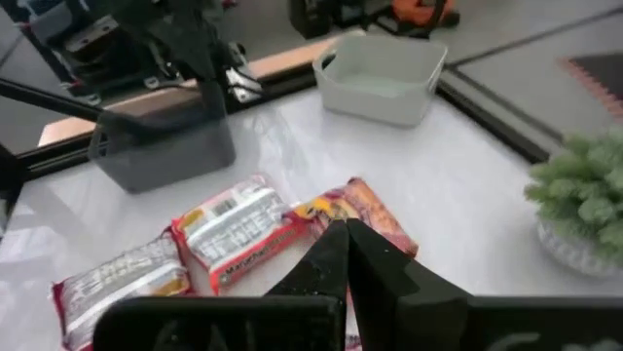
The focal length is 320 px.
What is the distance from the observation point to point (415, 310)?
0.051m

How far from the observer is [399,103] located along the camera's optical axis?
47.4 centimetres

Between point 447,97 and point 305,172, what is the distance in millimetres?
285

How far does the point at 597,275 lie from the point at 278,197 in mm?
345

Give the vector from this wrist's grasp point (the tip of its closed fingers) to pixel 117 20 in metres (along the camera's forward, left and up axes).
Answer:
(0.138, 0.165, 0.143)

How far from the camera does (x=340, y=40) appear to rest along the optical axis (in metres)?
0.573

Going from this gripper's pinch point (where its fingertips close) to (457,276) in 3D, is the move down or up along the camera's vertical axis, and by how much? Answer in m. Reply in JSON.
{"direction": "down", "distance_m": 0.087}

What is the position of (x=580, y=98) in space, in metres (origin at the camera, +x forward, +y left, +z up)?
(1.741, -1.506, 0.440)

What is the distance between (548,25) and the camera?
234.3cm

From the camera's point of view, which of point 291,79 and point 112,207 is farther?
point 291,79

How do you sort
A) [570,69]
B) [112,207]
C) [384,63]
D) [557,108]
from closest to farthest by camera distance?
[112,207], [384,63], [557,108], [570,69]

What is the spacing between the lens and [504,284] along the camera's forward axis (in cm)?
32.1

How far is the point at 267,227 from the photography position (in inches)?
14.49

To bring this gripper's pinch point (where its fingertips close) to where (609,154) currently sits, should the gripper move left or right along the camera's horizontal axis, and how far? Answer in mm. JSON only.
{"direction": "right", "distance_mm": 236}

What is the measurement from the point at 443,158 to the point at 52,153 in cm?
65.0

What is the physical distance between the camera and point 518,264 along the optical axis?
33.4cm

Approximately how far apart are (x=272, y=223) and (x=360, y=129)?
23.5 centimetres

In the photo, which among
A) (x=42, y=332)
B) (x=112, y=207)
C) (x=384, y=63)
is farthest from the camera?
(x=384, y=63)

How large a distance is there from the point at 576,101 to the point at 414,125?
1.821 metres

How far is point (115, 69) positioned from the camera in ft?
7.389

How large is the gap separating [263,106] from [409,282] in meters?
0.564

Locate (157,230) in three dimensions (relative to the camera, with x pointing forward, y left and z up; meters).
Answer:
(0.420, 0.208, -0.071)

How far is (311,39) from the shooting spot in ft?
8.852

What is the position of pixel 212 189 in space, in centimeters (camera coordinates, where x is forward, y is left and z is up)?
(46.2, 14.6, -1.8)

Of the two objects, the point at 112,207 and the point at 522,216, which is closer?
the point at 522,216

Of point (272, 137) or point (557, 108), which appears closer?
point (272, 137)

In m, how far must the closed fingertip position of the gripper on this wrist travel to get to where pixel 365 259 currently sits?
0.033
